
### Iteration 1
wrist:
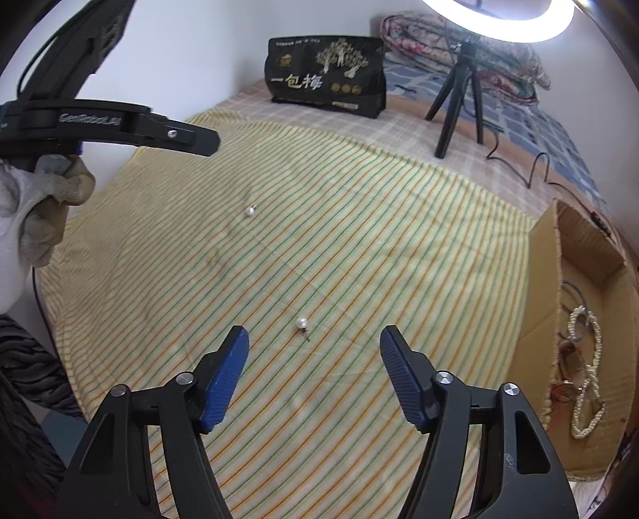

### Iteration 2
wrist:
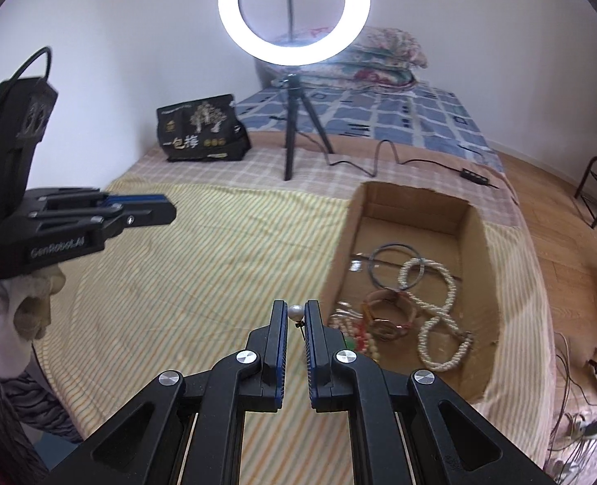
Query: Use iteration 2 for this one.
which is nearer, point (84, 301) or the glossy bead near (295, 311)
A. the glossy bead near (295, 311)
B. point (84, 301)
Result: A
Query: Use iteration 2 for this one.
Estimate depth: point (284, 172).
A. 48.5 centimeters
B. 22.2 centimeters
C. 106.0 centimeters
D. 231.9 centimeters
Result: A
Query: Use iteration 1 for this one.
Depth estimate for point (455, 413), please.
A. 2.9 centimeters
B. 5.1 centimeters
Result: B
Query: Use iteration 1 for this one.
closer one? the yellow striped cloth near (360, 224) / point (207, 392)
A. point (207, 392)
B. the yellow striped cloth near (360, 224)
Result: A
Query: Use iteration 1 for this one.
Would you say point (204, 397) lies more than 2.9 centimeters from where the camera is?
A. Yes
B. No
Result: A
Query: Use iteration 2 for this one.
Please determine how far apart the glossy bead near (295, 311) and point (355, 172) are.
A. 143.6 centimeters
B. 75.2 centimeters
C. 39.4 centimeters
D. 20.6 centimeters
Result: C
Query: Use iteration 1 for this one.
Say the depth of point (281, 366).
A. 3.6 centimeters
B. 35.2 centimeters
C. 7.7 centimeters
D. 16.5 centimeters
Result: D
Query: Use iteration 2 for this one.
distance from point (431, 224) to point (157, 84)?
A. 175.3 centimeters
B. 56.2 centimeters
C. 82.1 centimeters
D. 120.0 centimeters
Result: C
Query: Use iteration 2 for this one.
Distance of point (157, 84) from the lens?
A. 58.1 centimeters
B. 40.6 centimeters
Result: A
